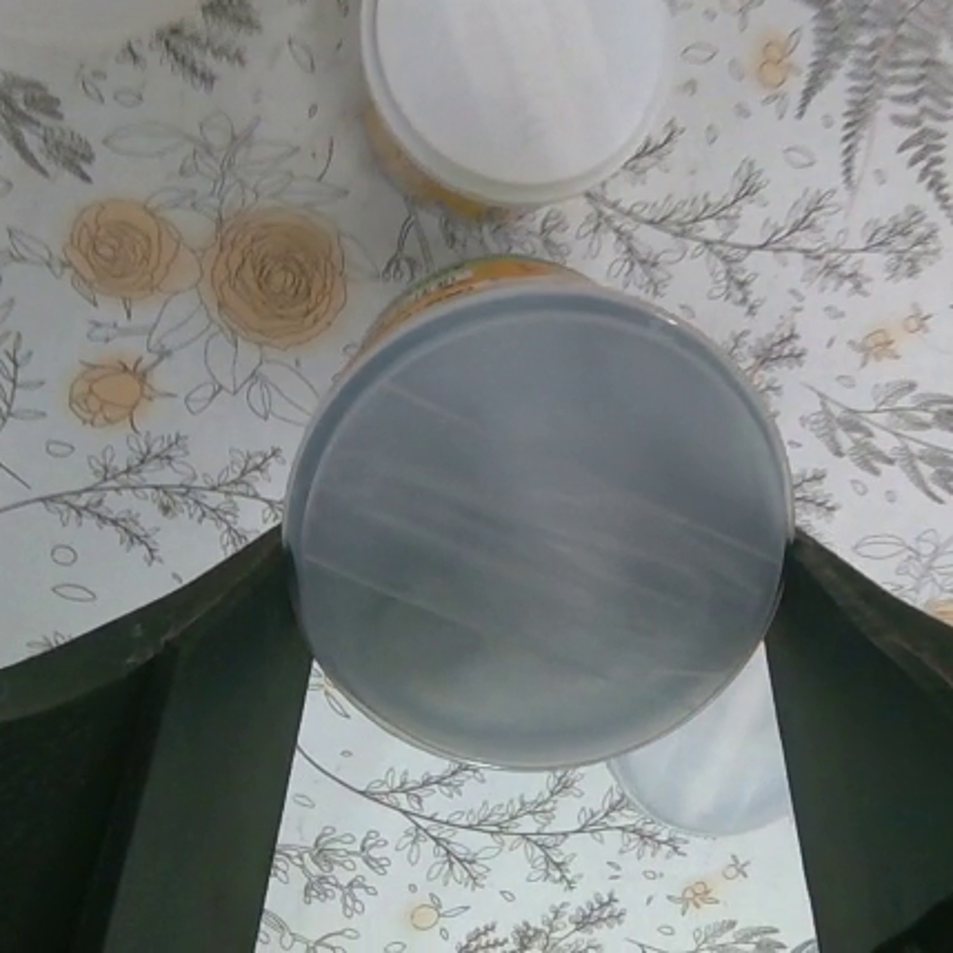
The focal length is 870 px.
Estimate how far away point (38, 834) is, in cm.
6.6
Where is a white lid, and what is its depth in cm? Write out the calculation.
Location: (512, 9)
Opposite edges: (363, 45), (665, 45)
Apparent span = 665 - 363 = 302 px
True span ≈ 6.3 cm
Depth = focal length · true span / apparent span = 870 · 6.3 / 302 = 18.1 cm
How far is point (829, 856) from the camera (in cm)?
10.7
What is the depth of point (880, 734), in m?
0.090
